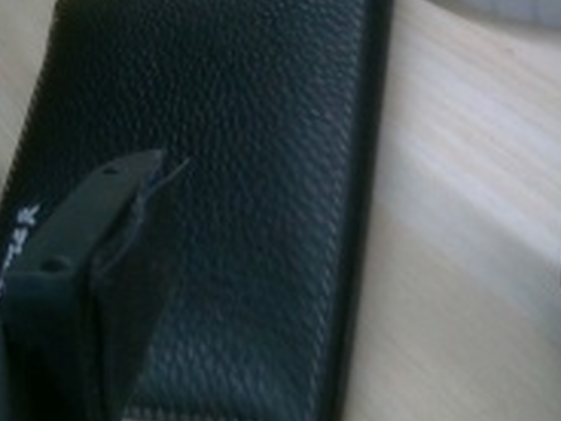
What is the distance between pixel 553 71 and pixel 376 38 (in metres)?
0.040

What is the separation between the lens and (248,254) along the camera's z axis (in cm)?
14.0

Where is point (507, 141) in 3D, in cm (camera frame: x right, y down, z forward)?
(4.9, -1.5, 14.1)

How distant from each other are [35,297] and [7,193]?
0.391 ft

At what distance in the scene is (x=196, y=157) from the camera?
15.4 cm

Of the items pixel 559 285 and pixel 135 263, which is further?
pixel 559 285

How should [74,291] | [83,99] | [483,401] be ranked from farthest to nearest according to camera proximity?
1. [83,99]
2. [483,401]
3. [74,291]

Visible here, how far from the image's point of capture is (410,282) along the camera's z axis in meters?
0.139

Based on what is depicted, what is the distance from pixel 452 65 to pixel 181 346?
88 mm

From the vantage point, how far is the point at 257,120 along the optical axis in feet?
0.494

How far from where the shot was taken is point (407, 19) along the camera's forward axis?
0.162m

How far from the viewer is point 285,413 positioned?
4.99 inches

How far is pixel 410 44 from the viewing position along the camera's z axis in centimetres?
16.0

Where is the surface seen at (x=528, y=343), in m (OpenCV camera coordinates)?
(0.047, 0.025, 0.126)

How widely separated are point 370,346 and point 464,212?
3.4 centimetres

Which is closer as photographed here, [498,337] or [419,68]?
[498,337]

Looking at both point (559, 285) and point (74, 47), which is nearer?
point (559, 285)

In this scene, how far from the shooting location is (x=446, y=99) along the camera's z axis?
15.0cm

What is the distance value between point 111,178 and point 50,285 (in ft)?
0.085

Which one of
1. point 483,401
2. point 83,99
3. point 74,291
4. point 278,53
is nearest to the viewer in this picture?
point 74,291

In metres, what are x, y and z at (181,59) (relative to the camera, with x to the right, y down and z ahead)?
(-0.025, -0.038, 0.167)

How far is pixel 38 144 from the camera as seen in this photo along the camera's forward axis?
177 millimetres
